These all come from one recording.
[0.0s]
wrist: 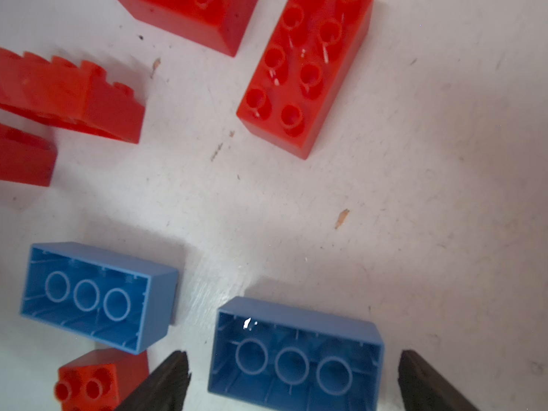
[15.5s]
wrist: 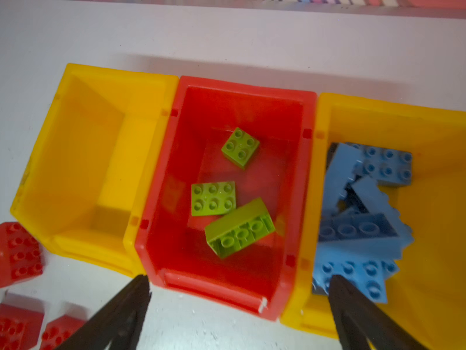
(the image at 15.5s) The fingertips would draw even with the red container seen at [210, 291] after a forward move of 5cm.
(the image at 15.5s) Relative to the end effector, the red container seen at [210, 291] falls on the left.
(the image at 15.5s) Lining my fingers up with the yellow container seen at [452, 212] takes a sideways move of 17cm to the right.
